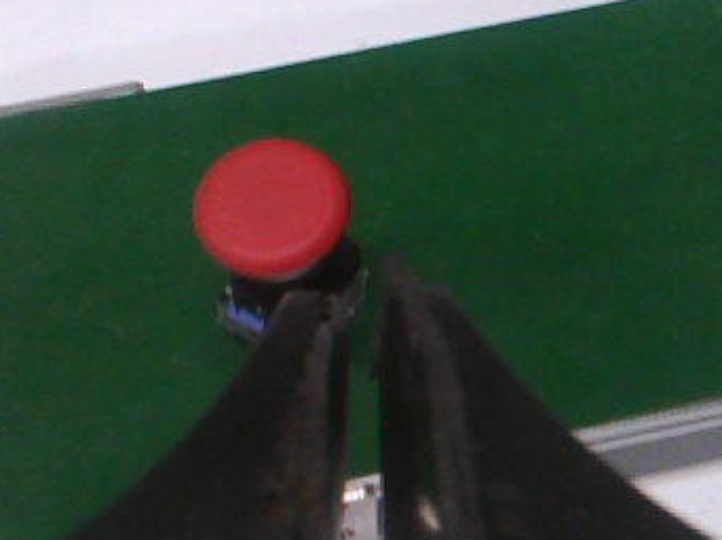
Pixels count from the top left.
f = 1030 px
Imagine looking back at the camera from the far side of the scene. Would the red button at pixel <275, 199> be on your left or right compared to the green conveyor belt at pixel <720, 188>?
right
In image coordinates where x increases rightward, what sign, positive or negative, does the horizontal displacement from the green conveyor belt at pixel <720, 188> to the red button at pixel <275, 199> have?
negative
